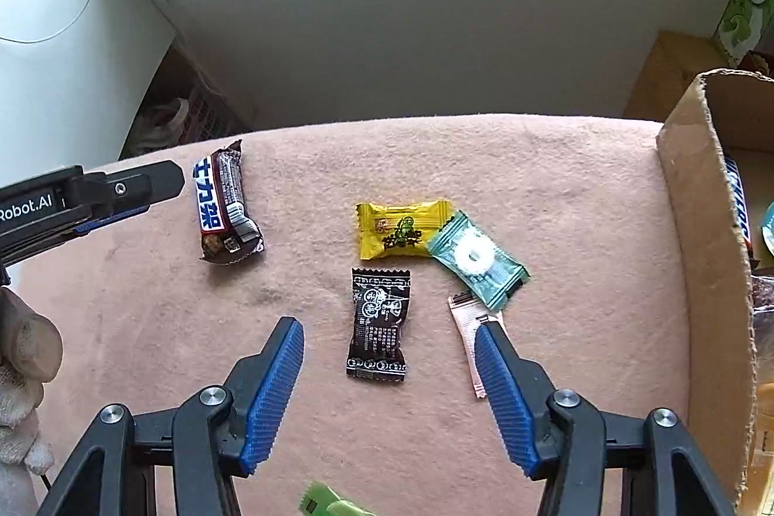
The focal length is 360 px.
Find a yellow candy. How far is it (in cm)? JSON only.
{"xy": [391, 231], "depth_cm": 17.1}
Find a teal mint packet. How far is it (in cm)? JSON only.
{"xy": [492, 275], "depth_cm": 15.8}
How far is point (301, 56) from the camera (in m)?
0.667
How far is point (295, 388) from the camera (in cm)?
16.7
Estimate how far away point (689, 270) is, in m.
0.131
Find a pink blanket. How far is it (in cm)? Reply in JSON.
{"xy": [155, 325], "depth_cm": 19.8}
